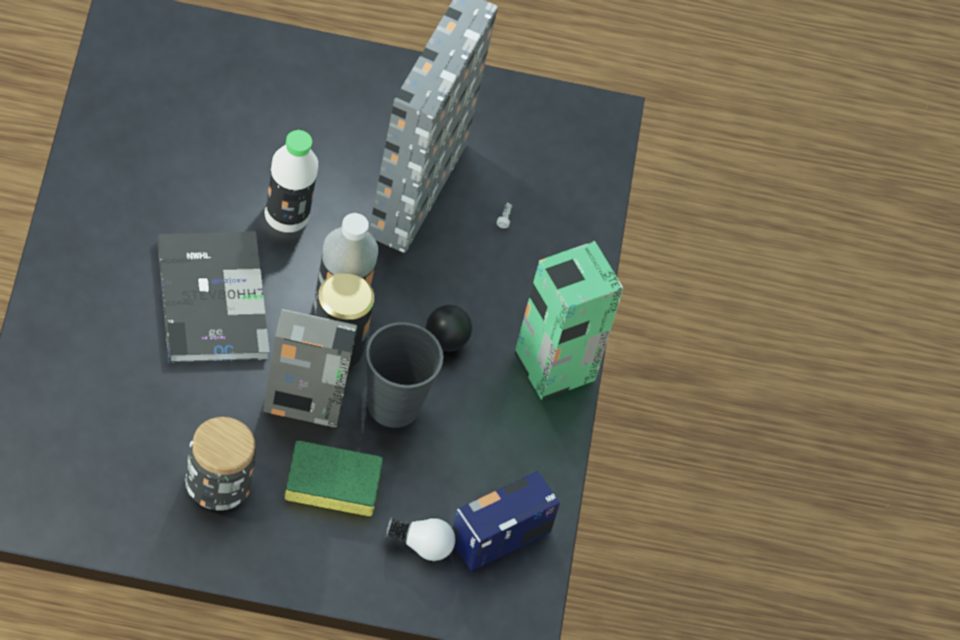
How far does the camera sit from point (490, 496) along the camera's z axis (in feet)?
13.46

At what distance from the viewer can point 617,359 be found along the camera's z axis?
17.204 feet

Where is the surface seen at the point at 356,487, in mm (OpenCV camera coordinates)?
(-145, 197, 4134)

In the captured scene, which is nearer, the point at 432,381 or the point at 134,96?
the point at 432,381

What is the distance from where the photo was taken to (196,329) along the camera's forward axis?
13.898 feet

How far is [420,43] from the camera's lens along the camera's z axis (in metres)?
5.52

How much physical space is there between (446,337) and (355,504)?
0.25 meters

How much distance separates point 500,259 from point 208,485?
526mm

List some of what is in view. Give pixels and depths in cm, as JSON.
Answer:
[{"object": "book", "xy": [212, 297], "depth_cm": 426.4}, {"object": "sponge", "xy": [333, 478], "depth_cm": 413.6}]

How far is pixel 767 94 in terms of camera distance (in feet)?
18.23

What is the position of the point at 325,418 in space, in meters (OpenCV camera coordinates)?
(-0.185, 0.118, 4.194)

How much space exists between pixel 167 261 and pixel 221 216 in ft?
0.35

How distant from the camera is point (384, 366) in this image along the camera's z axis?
13.839 feet

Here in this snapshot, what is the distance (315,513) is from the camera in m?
4.14

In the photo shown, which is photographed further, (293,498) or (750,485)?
(750,485)

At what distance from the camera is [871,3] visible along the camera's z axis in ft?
18.66

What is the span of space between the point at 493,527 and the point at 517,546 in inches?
3.00

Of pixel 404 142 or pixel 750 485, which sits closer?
pixel 404 142
